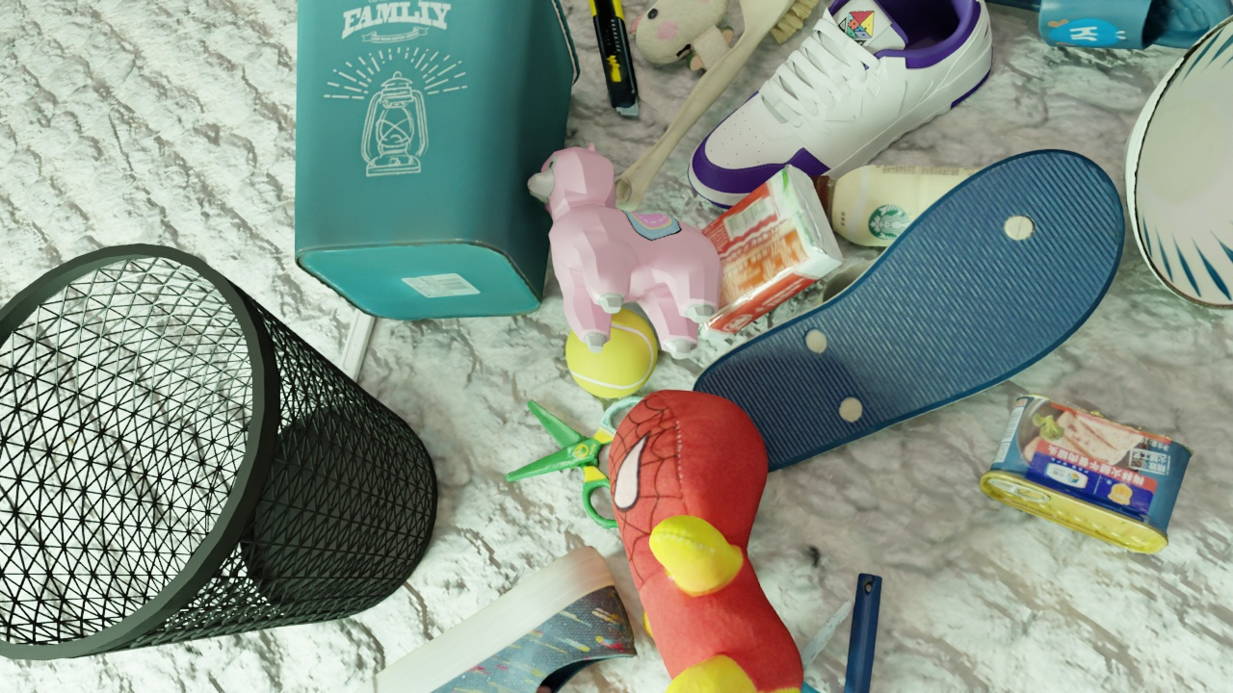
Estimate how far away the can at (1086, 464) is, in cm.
51.7
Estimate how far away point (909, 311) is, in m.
0.544
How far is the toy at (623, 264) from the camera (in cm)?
59.9
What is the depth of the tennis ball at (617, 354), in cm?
62.8
